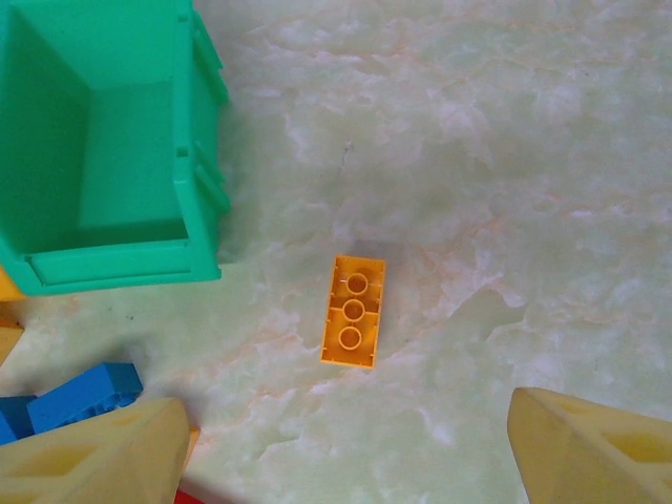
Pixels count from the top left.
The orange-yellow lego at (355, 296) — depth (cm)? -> around 24.6 centimetres
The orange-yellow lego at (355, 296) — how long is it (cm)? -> around 6.3 centimetres
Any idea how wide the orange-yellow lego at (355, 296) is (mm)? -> around 30 millimetres
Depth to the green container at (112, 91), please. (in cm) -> around 31.5 centimetres
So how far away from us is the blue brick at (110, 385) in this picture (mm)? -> around 228 millimetres
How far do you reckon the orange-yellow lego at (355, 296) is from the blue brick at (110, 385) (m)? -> around 0.147 metres
